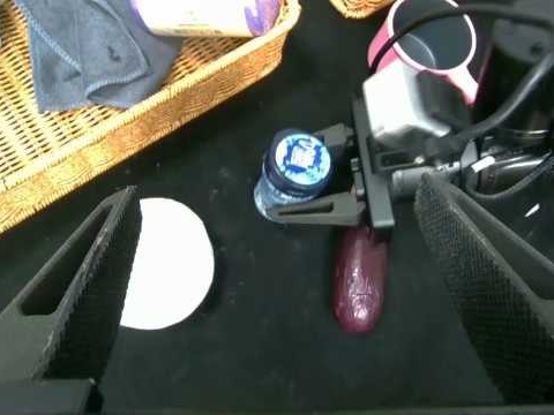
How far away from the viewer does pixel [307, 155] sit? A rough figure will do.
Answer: I'd estimate 27 cm.
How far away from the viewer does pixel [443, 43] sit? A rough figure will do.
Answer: I'd estimate 38 cm.
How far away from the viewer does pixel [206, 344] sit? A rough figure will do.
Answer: I'd estimate 30 cm.
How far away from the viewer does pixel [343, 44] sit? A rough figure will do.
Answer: I'd estimate 39 cm.
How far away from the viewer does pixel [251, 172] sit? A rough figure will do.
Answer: I'd estimate 34 cm.
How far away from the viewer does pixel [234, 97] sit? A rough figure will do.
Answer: I'd estimate 35 cm.
